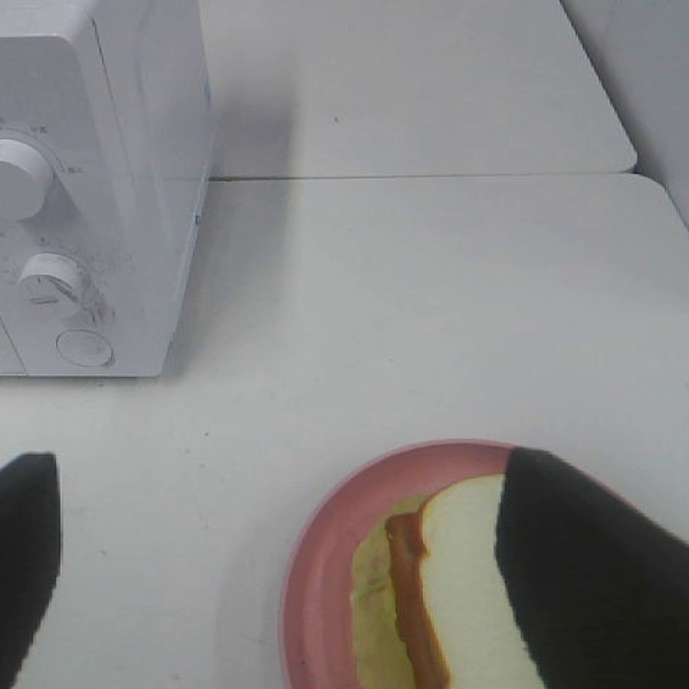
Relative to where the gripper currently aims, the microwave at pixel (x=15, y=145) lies 12.2 cm to the left and 2.4 cm up.
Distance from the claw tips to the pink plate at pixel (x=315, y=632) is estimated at 27.9 cm.
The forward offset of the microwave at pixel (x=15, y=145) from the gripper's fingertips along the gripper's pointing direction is 25.6 cm.
